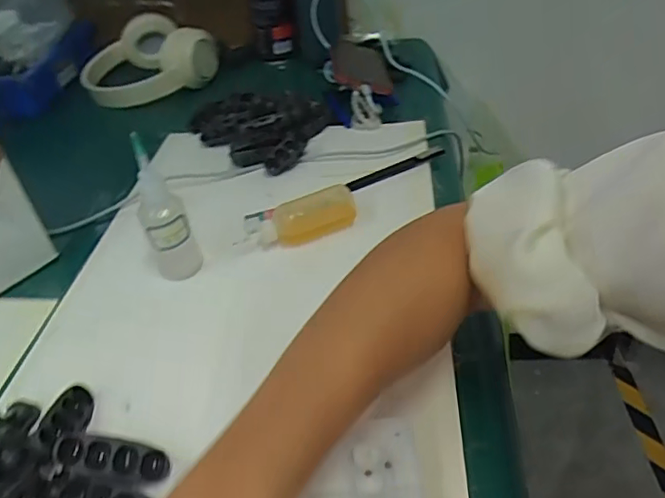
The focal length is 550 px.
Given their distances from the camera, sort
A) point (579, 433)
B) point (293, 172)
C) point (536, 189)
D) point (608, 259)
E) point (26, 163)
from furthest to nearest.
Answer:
point (579, 433) > point (26, 163) > point (293, 172) > point (536, 189) > point (608, 259)

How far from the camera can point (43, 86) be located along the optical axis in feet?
2.42

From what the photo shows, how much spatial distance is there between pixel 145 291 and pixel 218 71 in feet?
1.49

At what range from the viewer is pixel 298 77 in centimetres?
84.0

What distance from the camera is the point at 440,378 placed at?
336 millimetres

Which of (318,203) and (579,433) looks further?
(579,433)

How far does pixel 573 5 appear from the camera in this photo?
855 millimetres

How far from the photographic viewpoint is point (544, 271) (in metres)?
0.27

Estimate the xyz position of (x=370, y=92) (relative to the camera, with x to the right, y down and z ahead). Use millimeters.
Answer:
(47, -191, 666)

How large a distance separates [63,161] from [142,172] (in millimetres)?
413

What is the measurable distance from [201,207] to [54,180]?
34.0 centimetres

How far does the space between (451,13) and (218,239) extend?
0.48 meters

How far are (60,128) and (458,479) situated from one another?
695 mm

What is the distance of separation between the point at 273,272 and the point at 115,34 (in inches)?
24.57

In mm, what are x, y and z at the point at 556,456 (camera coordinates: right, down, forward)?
(475, 439, 1154)

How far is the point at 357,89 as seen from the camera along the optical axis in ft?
2.17

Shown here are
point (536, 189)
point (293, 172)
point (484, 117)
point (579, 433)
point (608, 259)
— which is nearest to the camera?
point (608, 259)

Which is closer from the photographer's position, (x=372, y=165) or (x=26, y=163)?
(x=372, y=165)

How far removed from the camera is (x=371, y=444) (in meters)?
0.31

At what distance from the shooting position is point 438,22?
30.92 inches

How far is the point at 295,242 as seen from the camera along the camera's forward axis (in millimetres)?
485

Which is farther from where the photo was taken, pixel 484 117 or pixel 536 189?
pixel 484 117

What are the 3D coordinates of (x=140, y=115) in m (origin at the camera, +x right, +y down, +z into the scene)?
(-0.268, -0.187, 0.764)
